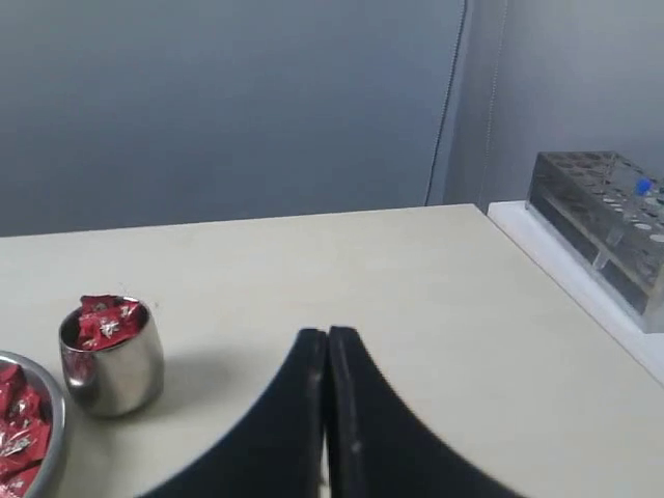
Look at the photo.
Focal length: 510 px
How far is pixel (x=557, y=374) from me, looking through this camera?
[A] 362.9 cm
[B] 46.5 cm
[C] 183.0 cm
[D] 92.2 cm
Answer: [B]
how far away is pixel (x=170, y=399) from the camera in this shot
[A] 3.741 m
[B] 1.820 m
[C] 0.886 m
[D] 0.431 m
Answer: [D]
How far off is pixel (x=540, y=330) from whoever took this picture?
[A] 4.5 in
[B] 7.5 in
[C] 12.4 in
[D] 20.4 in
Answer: [D]
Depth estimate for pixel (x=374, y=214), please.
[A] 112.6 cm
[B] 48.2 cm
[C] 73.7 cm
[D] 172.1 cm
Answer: [C]
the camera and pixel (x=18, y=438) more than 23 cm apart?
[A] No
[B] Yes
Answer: [B]
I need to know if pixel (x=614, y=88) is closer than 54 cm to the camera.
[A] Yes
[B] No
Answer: [B]
